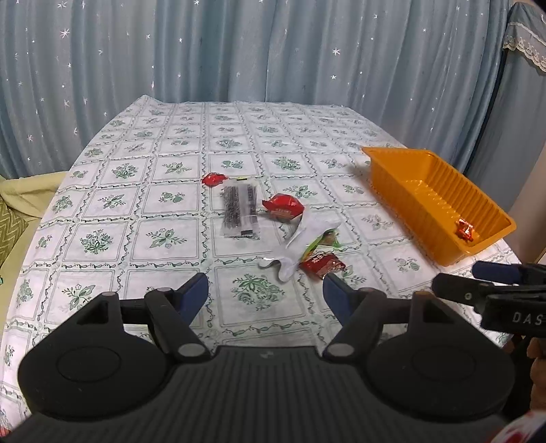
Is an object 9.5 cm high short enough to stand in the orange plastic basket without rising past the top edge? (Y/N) N
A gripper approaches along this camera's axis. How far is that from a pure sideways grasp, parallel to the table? about 42°
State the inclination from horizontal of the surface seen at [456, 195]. about 77°
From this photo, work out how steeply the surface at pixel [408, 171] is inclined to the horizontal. about 73°
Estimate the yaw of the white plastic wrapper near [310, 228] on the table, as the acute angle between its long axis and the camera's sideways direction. about 48°
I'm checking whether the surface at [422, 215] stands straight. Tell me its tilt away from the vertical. about 21°
